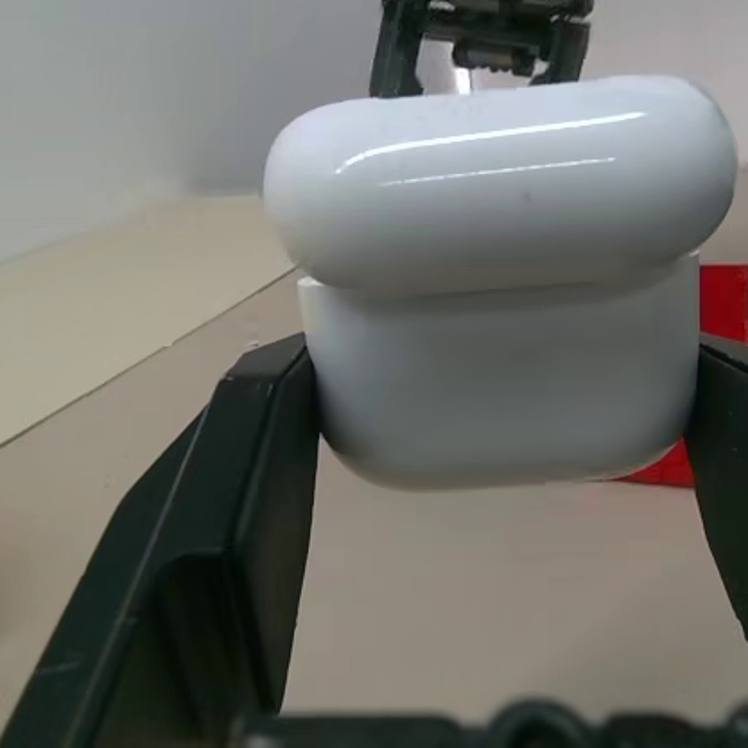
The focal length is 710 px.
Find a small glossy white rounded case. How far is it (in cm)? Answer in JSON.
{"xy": [495, 244], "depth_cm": 7.3}
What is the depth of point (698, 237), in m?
0.074
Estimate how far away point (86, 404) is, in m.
0.368
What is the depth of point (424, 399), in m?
0.086
